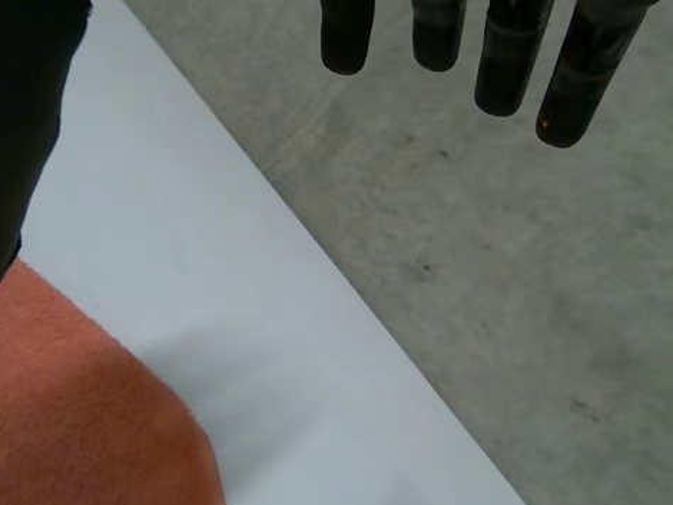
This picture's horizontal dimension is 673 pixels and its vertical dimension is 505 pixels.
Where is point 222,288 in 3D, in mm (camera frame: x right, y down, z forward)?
(-85, 27, 417)

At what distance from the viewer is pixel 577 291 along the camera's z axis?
1.785 ft

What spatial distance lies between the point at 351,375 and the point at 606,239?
10.73 inches

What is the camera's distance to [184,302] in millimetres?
367

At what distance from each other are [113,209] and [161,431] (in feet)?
0.559

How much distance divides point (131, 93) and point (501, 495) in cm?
52.6

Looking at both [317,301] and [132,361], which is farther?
[317,301]

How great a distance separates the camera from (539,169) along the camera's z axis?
0.551 m

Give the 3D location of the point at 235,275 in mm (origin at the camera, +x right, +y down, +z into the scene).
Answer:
(-80, 18, 443)

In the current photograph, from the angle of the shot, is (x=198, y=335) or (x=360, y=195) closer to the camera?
(x=198, y=335)

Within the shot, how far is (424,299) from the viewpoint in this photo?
0.602 m

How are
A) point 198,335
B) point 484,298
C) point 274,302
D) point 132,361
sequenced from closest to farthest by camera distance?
point 132,361
point 198,335
point 274,302
point 484,298

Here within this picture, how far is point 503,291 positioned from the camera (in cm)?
57.0

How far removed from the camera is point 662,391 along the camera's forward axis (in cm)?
52.2

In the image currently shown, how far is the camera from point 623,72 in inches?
20.41

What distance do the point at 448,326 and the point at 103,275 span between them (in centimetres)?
37.4

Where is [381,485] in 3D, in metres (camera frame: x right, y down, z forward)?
(0.032, 0.165, 0.393)

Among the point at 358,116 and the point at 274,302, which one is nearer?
the point at 274,302

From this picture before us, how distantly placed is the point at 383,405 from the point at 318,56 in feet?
1.258

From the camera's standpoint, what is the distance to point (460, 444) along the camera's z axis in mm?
551

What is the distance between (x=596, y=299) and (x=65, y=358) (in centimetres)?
46.6

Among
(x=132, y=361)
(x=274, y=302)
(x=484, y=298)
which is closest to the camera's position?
(x=132, y=361)

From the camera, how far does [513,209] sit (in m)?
0.562
